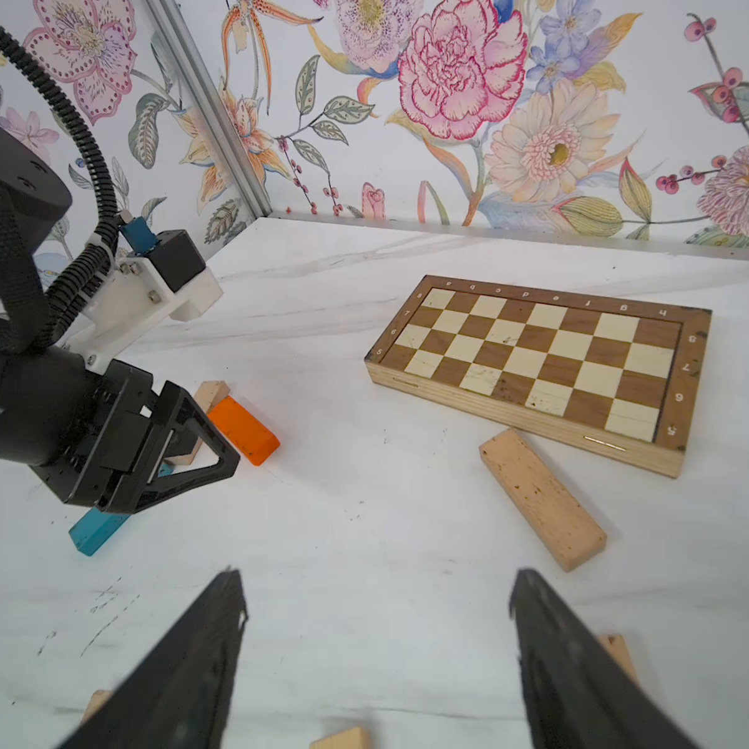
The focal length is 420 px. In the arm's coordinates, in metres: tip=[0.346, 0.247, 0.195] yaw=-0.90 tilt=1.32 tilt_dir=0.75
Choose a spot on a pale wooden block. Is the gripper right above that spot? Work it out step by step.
Pale wooden block: at (572, 537)
Going straight down, the gripper lands at: (479, 746)
Gap right in the picture ≈ 0.072 m
Gap up in the picture ≈ 0.084 m
Picture right, in the arm's axes = (cos(yaw), sin(yaw)) = (cos(-0.90), sin(-0.90)) = (0.622, -0.783)
Picture up, in the arm's axes = (-sin(yaw), cos(yaw)) = (0.783, 0.622)
Move = gap right × picture right + gap up × picture up = 0.072 × (0.622, -0.783) + 0.084 × (0.783, 0.622) = (0.111, -0.004) m
New position = tip + move = (0.346, 0.247) + (0.111, -0.004) = (0.457, 0.243) m
Length of the move = √(0.111² + (-0.004)²) = 0.111 m
Lined up (within 0.02 m)? 0.111 ≥ 0.02, so no
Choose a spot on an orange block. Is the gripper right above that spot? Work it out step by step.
Orange block: at (248, 435)
Going straight down, the gripper lands at: (479, 746)
Gap right in the picture ≈ -0.171 m
Gap up in the picture ≈ 0.209 m
Picture right, in the arm's axes = (cos(yaw), sin(yaw)) = (cos(-0.90), sin(-0.90)) = (0.622, -0.783)
Picture up, in the arm's axes = (-sin(yaw), cos(yaw)) = (0.783, 0.622)
Move = gap right × picture right + gap up × picture up = -0.171 × (0.622, -0.783) + 0.209 × (0.783, 0.622) = (0.057, 0.264) m
New position = tip + move = (0.346, 0.247) + (0.057, 0.264) = (0.403, 0.511) m
Length of the move = √(0.057² + 0.264²) = 0.270 m
Lined up (within 0.02 m)? 0.270 ≥ 0.02, so no
